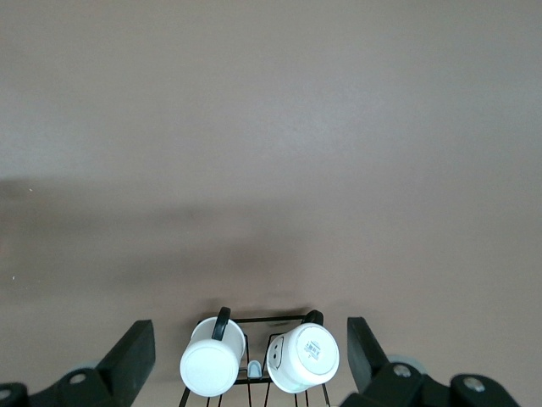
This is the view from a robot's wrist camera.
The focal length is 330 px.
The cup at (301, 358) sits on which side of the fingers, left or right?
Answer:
right
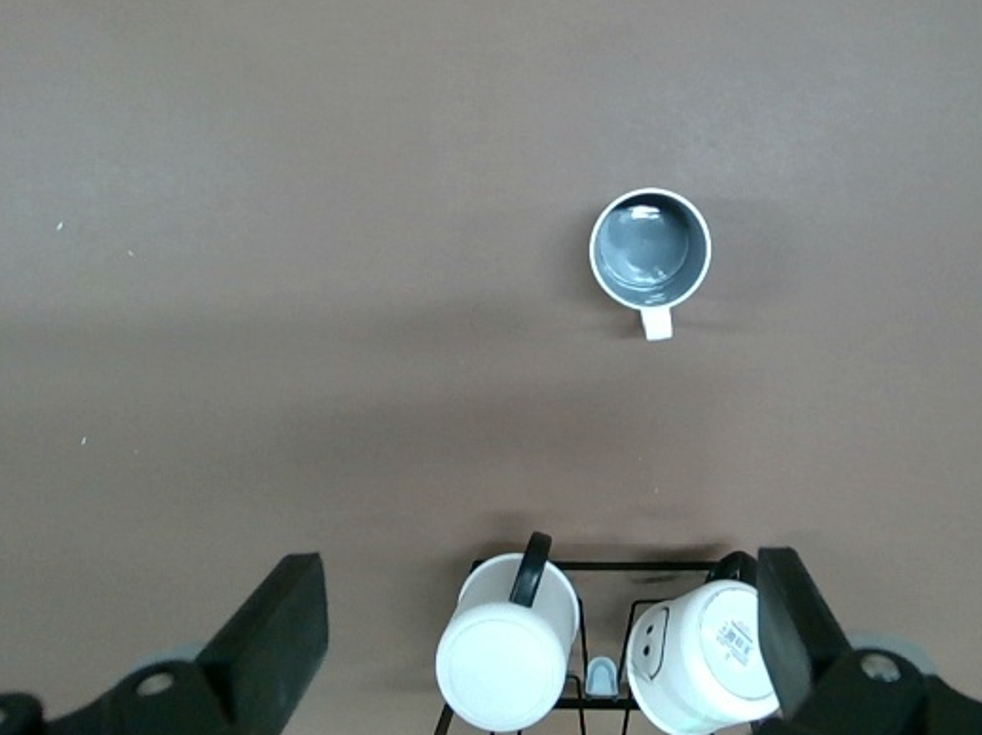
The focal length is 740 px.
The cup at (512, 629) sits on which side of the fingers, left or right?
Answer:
left
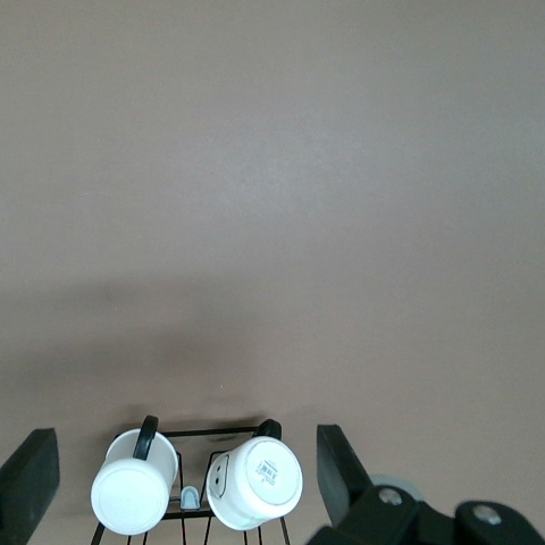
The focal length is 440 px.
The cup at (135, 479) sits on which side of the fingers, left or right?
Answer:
left
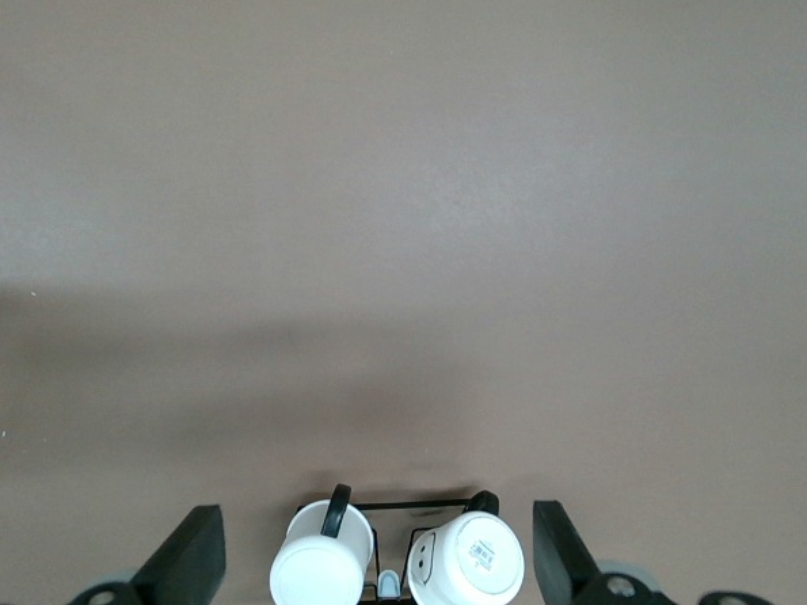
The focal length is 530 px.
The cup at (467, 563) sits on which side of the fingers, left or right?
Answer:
right
